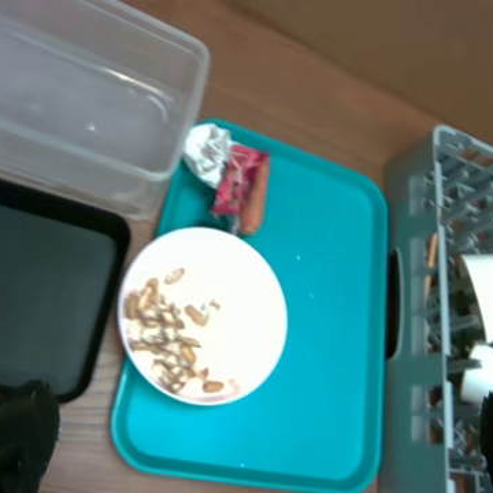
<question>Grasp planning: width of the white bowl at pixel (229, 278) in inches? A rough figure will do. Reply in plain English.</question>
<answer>7 in, roughly.</answer>
